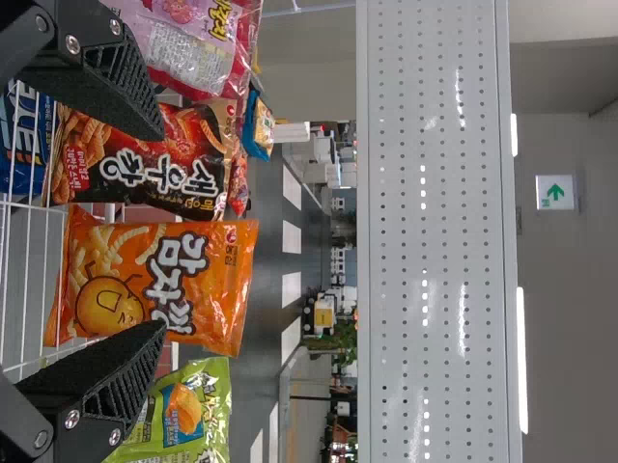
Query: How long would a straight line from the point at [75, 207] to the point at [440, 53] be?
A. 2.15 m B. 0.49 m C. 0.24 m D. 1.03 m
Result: B.
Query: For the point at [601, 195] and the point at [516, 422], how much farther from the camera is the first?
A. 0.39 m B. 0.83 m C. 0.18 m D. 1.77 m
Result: D.
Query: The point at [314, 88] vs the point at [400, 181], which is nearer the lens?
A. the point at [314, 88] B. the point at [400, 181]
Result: B.
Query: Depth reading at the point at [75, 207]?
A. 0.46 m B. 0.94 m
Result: A.
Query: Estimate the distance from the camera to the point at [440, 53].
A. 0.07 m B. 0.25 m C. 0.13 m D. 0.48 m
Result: D.
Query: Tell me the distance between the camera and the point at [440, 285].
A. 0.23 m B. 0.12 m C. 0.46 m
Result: C.
